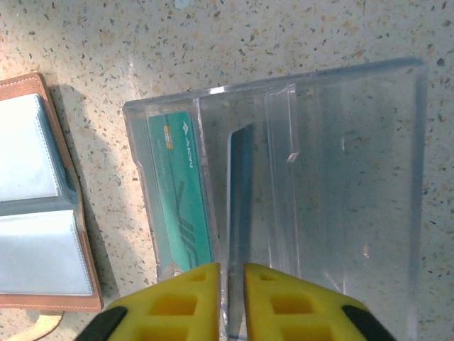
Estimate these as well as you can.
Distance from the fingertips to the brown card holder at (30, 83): 0.162 m.
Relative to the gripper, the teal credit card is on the left.
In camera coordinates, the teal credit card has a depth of 0.131 m.
